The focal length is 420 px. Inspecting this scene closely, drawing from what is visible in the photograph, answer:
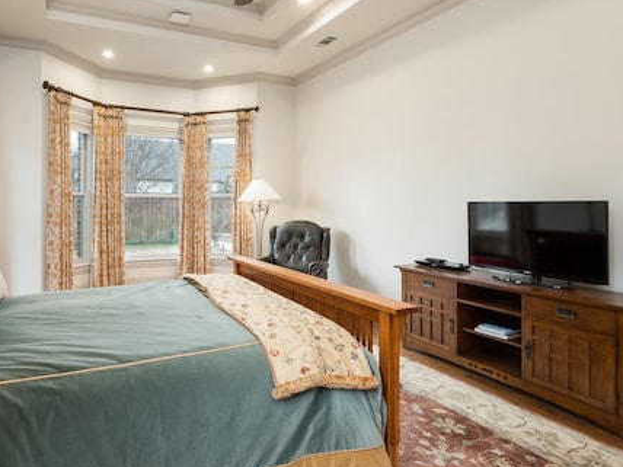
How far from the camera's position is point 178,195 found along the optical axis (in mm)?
5464

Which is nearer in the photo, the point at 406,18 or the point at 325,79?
the point at 406,18

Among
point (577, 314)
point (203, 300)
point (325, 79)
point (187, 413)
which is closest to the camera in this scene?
point (187, 413)

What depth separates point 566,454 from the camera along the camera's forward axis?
7.72 ft

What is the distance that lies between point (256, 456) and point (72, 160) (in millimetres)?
4358

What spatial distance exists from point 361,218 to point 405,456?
9.02 ft

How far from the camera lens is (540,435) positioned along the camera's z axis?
2.52 m

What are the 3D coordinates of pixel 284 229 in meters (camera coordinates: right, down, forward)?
(-0.35, -0.06, 4.95)

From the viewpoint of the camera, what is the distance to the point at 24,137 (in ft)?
12.6

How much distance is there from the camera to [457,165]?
146 inches

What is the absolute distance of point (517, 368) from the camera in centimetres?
311

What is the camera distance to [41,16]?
11.1 ft

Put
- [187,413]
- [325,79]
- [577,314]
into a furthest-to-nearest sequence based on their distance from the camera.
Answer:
[325,79], [577,314], [187,413]

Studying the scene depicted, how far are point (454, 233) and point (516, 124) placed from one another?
967mm

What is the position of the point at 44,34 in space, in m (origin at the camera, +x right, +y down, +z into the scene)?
(-2.64, -1.98, 3.73)

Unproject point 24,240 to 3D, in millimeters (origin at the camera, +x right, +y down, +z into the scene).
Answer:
(-2916, 76, 3892)

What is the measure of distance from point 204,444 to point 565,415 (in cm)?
232

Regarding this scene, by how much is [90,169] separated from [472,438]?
4629 mm

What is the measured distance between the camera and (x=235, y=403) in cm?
144

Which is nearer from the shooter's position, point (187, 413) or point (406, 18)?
point (187, 413)

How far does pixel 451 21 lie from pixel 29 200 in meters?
4.29

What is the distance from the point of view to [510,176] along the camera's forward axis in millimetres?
3369

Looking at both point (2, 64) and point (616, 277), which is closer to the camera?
point (616, 277)
